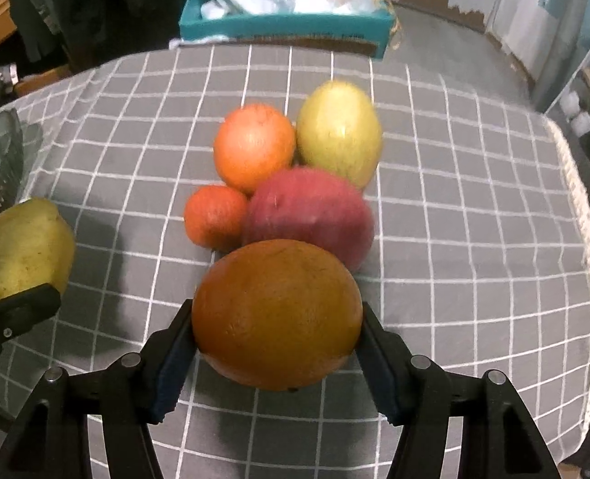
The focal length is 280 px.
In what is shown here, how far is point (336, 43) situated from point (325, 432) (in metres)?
0.501

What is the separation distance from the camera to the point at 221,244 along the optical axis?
0.167 m

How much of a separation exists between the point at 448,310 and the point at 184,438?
20.1 cm

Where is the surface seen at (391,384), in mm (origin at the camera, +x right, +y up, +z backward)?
(27, -40, -67)

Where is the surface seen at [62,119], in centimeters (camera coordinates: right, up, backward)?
(-25.4, 13.4, -20.9)

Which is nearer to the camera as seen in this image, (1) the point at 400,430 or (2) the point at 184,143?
(1) the point at 400,430

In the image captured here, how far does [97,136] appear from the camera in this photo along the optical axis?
206mm

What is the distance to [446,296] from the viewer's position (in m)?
0.187

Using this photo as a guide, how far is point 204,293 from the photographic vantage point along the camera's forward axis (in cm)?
9.0

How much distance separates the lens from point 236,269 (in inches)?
3.52

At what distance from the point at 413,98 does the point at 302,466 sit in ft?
1.032

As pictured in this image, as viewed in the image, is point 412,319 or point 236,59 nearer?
point 412,319

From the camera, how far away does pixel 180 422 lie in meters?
0.138

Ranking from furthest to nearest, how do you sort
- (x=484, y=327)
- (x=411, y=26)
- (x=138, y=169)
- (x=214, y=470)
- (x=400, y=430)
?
(x=411, y=26) → (x=138, y=169) → (x=484, y=327) → (x=400, y=430) → (x=214, y=470)

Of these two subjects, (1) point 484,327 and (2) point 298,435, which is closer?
(2) point 298,435

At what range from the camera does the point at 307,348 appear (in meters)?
0.081

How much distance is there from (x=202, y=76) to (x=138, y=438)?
0.952 ft

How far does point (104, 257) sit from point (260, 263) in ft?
0.530

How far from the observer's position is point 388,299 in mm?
186

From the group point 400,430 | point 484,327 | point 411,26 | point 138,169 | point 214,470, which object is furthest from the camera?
point 411,26

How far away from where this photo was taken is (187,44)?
347 mm

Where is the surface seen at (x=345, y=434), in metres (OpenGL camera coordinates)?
(0.033, -0.121, -0.142)

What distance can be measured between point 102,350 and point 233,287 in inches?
5.89
